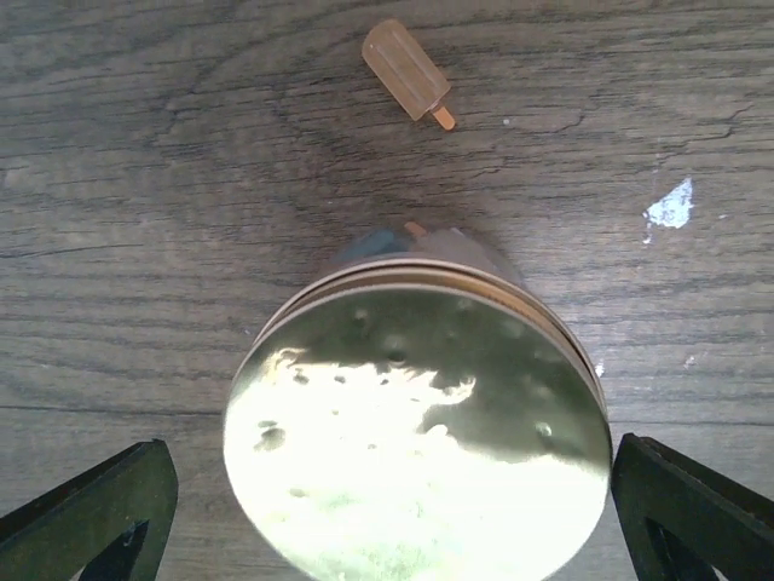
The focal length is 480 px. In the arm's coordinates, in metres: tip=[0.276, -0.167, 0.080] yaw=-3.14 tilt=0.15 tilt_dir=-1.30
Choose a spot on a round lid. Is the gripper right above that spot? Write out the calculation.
Round lid: at (415, 436)
Going straight down, the gripper lands at: (395, 457)
Error right in the image ≈ 0.004 m
Error up in the image ≈ 0.005 m
Image right, in the arm's axes = (cos(yaw), sin(yaw)) = (cos(-3.14), sin(-3.14)) = (-1.000, -0.002)
Image up, in the arm's axes = (-sin(yaw), cos(yaw)) = (0.002, -1.000)
Move = error right × image right + error up × image up = 0.004 × (-1.000, -0.002) + 0.005 × (0.002, -1.000) = (-0.004, -0.005) m
Goal = tip + move = (0.276, -0.167) + (-0.004, -0.005) = (0.272, -0.172) m
Distance to move = √((-0.004)² + (-0.005)²) = 0.006 m
Lined up (within 0.02 m)? 0.006 < 0.02, so yes
